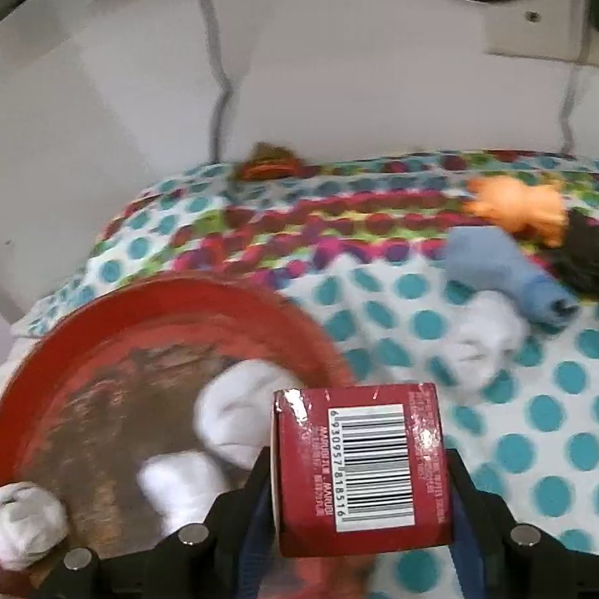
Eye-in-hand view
* **the red box width (real):** 0.044 meters
* **distance from camera to the red tray:** 0.273 meters
* **d(the red tray @ (103, 394), the red box @ (359, 457)):** 0.266 meters
